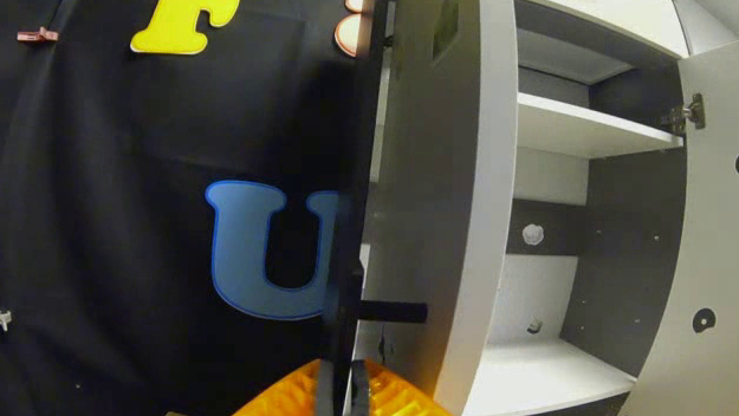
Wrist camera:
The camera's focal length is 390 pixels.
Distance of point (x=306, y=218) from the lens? around 73.7 cm
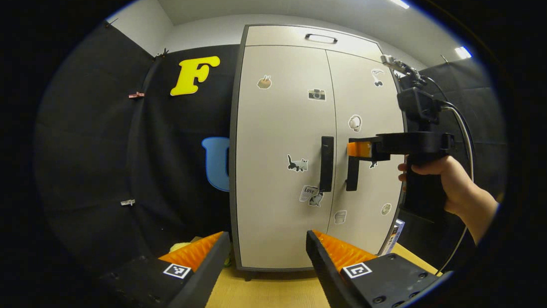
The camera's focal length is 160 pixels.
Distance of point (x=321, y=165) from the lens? around 35.9 cm
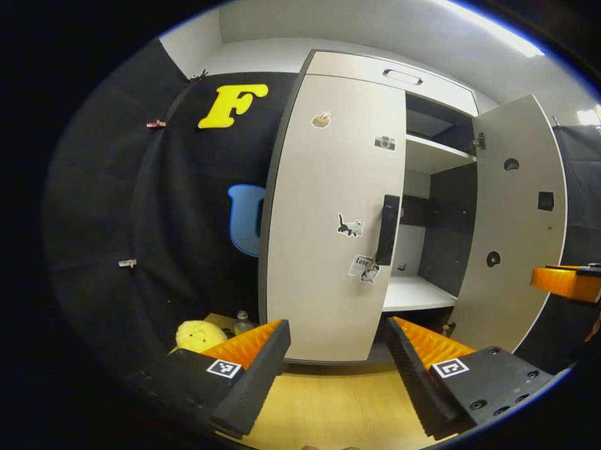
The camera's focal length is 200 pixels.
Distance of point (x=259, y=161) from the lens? around 75.9 cm
